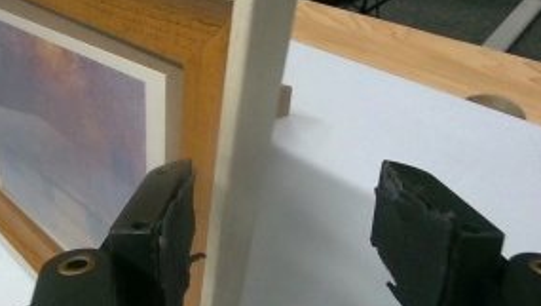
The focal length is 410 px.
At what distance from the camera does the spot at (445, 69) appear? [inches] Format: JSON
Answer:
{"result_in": 15.2}
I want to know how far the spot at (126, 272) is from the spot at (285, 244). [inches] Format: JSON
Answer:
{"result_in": 7.8}
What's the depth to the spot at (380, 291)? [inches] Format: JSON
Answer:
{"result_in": 9.2}
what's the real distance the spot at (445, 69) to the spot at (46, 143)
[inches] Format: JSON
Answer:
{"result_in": 13.2}
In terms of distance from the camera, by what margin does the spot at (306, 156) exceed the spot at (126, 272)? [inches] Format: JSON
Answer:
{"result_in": 9.4}
